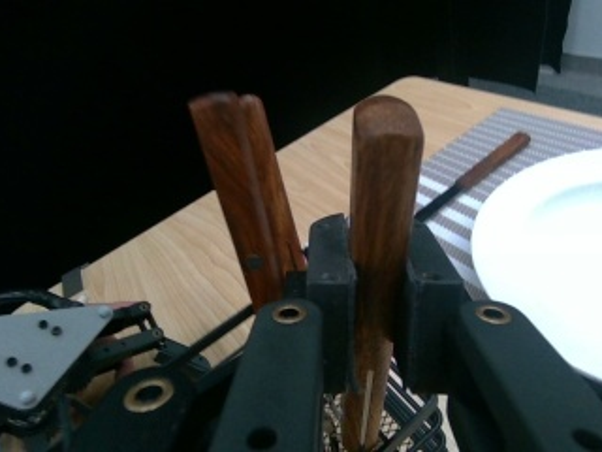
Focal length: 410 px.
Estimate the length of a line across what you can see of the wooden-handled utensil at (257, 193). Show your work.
Actual size: about 2.5 cm
Edge pixels: (222, 205), (283, 185)
Size in pixels = sqrt((283 - 222)^2 + (205 - 185)^2) = 64 px
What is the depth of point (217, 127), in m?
0.136
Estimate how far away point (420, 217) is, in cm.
37.4
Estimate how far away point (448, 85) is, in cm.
56.2
